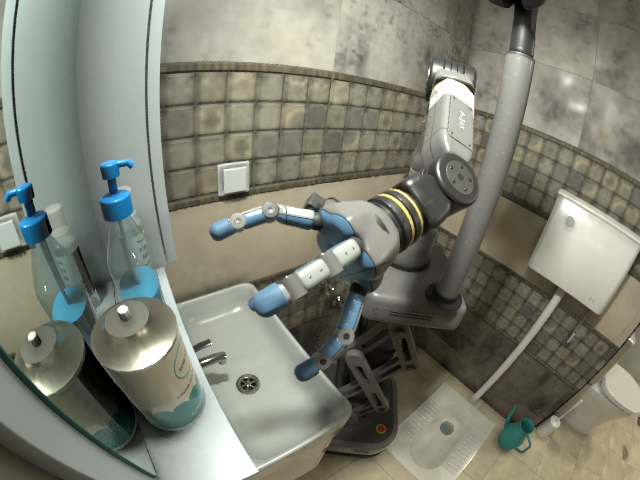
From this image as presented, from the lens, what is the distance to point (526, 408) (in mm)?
1084

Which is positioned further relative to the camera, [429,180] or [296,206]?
[296,206]

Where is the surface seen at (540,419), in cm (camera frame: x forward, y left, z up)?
(100.1, -126.3, -102.8)

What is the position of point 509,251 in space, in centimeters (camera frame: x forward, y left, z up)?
(111.3, -90.0, -5.5)

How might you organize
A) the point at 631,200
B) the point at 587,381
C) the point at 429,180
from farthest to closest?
the point at 587,381, the point at 631,200, the point at 429,180

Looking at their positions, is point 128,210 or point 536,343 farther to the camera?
point 536,343

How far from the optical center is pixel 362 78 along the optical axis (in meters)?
0.745

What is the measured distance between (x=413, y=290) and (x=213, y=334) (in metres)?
0.563

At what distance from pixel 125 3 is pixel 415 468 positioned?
1.759 meters

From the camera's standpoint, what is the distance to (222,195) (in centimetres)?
66.7

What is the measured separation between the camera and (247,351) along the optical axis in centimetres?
71.1

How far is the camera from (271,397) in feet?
1.974

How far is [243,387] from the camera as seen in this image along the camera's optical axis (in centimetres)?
65.3

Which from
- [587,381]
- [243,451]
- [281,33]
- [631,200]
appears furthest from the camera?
[587,381]

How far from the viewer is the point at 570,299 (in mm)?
876

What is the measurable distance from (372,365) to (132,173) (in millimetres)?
855

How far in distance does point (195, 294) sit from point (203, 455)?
67.0 centimetres

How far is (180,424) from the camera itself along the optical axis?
0.173 m

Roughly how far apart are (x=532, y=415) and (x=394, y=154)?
1.638 meters

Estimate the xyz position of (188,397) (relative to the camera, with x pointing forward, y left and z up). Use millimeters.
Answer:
(171, 99, -119)

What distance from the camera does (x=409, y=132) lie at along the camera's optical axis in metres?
1.000

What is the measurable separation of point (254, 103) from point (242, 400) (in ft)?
2.362

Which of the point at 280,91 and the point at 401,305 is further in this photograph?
the point at 280,91
